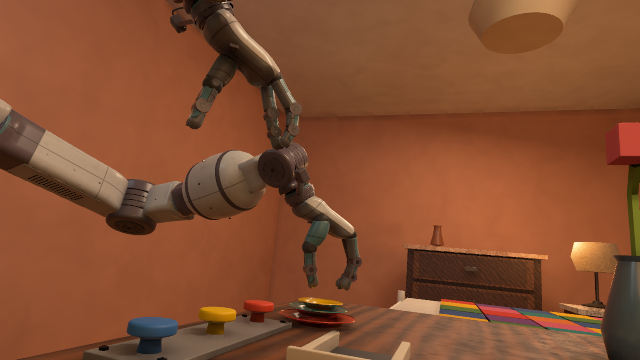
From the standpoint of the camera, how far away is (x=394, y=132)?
219.52 inches

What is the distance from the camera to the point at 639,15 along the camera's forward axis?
309.2cm

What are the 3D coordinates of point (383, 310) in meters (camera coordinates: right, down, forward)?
(0.176, 0.361, 1.064)

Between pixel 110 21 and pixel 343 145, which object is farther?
pixel 343 145

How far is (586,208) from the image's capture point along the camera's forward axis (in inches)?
182.59

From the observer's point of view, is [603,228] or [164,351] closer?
[164,351]

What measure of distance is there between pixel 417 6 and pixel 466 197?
8.994 ft

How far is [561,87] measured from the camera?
4.368 metres

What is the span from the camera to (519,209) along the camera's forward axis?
485.8cm

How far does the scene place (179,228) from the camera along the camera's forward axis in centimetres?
372.4

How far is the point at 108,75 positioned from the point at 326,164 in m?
3.392

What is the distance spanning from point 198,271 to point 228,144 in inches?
57.87

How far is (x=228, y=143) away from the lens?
4510 millimetres

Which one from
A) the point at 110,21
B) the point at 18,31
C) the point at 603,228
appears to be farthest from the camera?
the point at 603,228

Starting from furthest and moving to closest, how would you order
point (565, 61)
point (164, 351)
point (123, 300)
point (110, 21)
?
point (565, 61)
point (123, 300)
point (110, 21)
point (164, 351)

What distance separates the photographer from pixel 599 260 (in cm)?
314.7

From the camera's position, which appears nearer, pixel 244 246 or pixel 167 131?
pixel 167 131

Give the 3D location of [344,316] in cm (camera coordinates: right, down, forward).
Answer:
(5.0, 27.9, 78.5)

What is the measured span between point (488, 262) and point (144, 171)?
3412 millimetres

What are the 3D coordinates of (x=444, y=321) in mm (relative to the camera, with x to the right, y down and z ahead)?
(310, 352, 958)

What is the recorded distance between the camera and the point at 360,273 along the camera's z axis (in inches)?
208.30

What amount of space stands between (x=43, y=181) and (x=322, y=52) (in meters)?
3.633

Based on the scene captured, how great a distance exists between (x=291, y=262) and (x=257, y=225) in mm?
821
